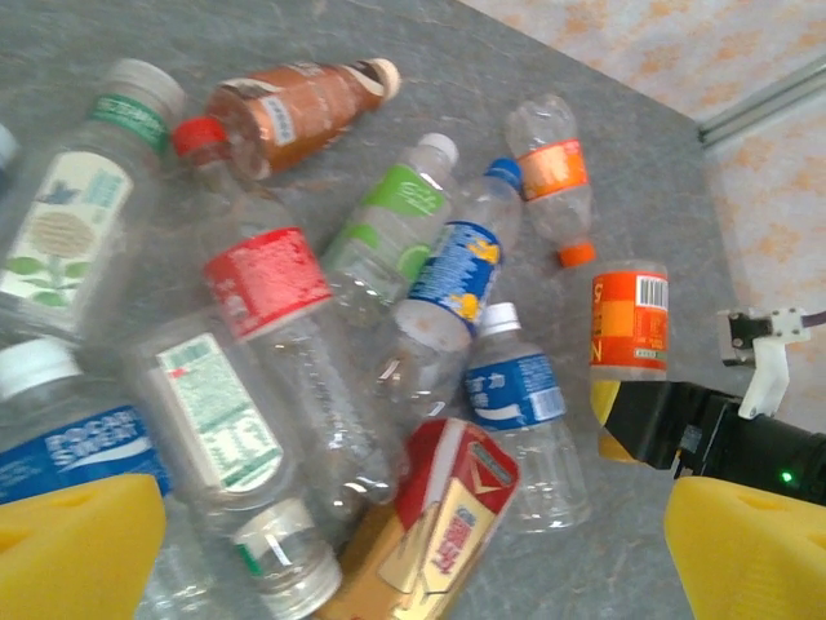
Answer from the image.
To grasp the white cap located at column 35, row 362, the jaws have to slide left.
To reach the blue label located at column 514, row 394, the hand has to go right.
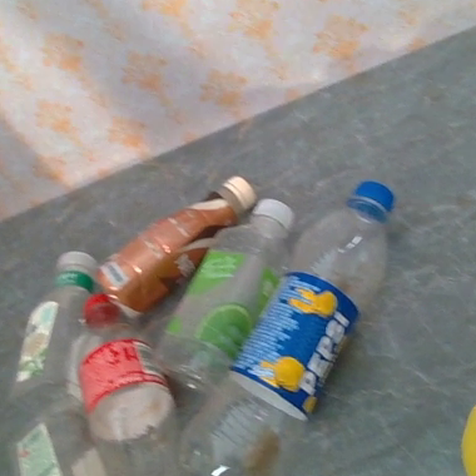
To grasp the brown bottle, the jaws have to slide left.
